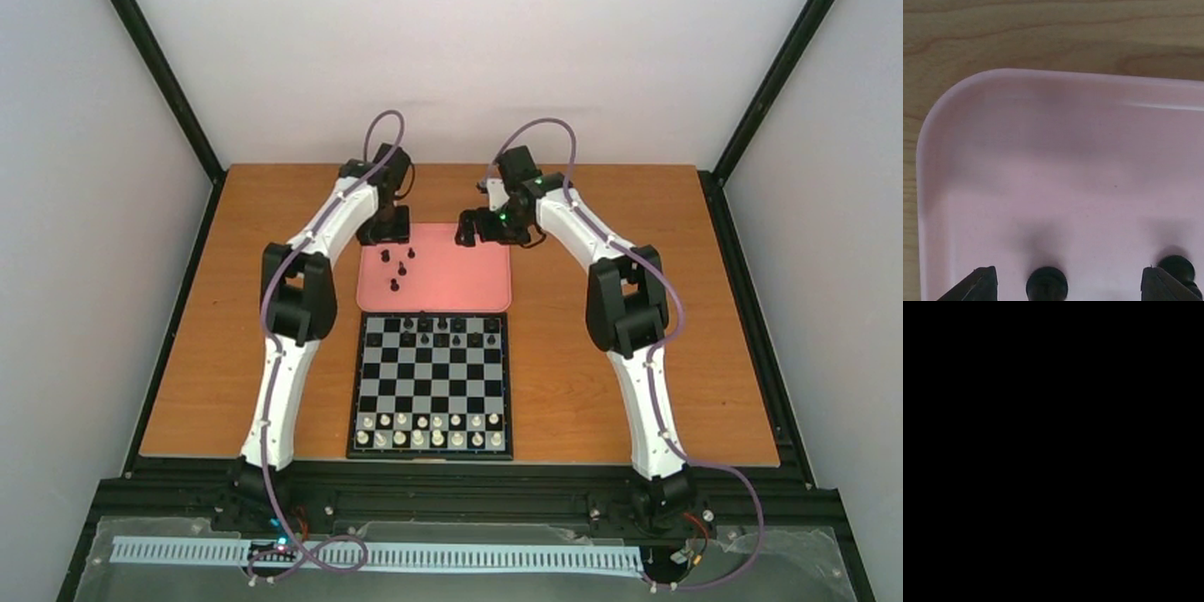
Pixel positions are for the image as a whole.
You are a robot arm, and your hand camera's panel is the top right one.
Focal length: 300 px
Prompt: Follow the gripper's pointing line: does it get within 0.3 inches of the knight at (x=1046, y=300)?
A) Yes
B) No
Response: B)

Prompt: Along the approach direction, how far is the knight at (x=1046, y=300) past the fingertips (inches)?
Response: 0.4 inches

